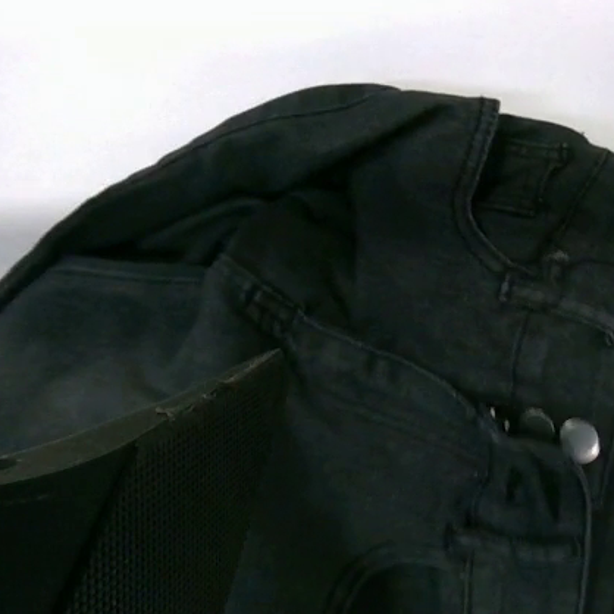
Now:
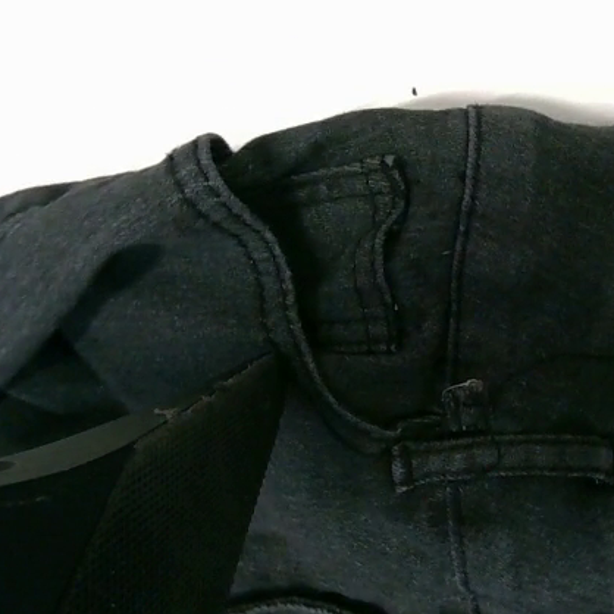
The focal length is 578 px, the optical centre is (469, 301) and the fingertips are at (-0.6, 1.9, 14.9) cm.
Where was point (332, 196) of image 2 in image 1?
[527, 155]
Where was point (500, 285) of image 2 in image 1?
[595, 217]
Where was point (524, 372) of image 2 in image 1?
[591, 263]
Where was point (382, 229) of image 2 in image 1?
[552, 166]
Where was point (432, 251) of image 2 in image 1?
[570, 186]
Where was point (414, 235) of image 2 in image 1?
[567, 174]
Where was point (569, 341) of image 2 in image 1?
out of view
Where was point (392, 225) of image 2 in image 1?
[558, 166]
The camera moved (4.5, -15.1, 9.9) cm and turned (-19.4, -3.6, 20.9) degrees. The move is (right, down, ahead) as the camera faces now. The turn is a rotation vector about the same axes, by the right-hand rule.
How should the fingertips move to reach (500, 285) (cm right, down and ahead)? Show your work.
Match in image 1: (595, 217)
Lens distortion: small
Corrected for the turn = (595, 217) rotated by (19.4, 3.6, -20.9) degrees = (569, -56)
Disparity in y = -56 − 285 = -341 px
Pixels from centre = -56 − 301 = -357 px
Depth = (focal length × move down − pixels from centre × move ahead) / disparity = (578 × (-15.1) − (-357) × 9.9) / (-341) = (-8727.8 − (-3534.3)) / (-341) = -5193.5 / (-341) = 15.2 cm
Right of the camera = (x − centre x) × depth / focal length = (500 − 469) × 15.2 / 578 = 0.8 cm
Down from the camera = (y − centre y) × depth / focal length = (285 − 301) × 15.2 / 578 = -0.4 cm
Offset = (right, down, depth) − fingertips = (0.8, -0.4, 15.2) − (-0.6, 1.9, 14.9) = (1.4, -2.3, 0.3) cm
Between the fingers? no
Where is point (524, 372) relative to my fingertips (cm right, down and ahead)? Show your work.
Match in image 1: (591, 263)
Lens distortion: small
Corrected for the turn = (591, 263) rotated by (19.4, 3.6, -20.9) degrees = (581, 1)
Disparity in y = 1 − 372 = -371 px
Pixels from centre = 1 − 301 = -300 px
Depth = (focal length × move down − pixels from centre × move ahead) / disparity = (578 × (-15.1) − (-300) × 9.9) / (-371) = (-8727.8 − (-2970)) / (-371) = -5757.8 / (-371) = 15.5 cm
Right of the camera = (x − centre x) × depth / focal length = (524 − 469) × 15.5 / 578 = 1.5 cm
Down from the camera = (y − centre y) × depth / focal length = (372 − 301) × 15.5 / 578 = 1.9 cm
Offset = (right, down, depth) − fingertips = (1.5, 1.9, 15.5) − (-0.6, 1.9, 14.9) = (2.1, 0.0, 0.6) cm
Between the fingers? maybe
